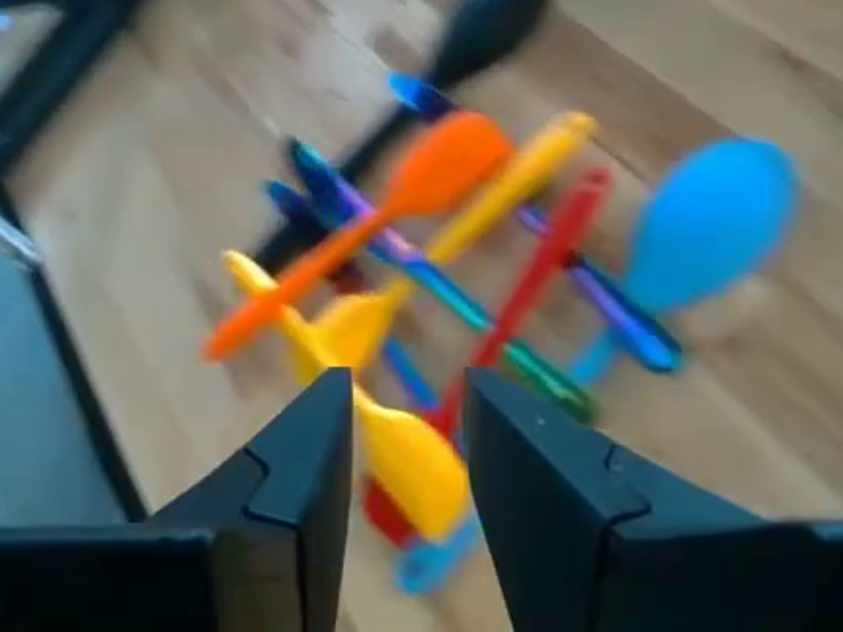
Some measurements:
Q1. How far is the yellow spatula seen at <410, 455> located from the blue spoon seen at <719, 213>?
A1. ~18.2 cm

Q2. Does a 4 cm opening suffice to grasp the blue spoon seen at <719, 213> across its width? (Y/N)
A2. N

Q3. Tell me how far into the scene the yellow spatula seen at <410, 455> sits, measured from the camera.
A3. ~30.6 cm

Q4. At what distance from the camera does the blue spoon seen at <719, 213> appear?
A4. ~28.8 cm

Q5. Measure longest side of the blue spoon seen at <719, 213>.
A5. ~9.4 cm

